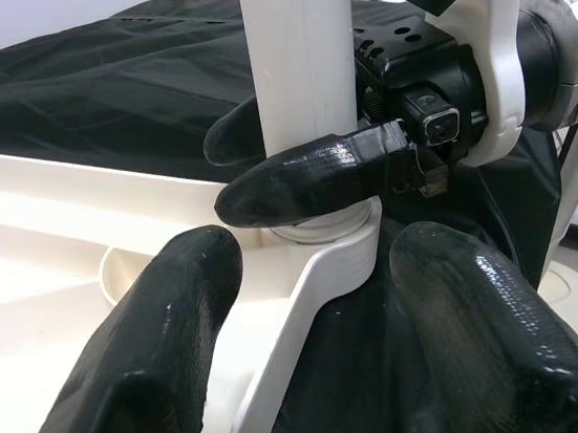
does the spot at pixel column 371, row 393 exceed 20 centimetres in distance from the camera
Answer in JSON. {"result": false}
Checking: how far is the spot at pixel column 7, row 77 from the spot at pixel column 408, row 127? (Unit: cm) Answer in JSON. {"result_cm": 44.7}
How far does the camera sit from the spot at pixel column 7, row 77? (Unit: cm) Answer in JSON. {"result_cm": 42.9}
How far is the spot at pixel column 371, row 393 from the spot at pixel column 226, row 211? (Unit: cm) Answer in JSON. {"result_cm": 8.6}
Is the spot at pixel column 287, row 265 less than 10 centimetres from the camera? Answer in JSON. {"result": false}
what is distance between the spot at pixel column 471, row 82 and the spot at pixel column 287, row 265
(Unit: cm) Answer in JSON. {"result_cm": 10.1}
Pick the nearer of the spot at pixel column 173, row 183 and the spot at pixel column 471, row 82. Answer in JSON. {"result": "spot at pixel column 471, row 82"}
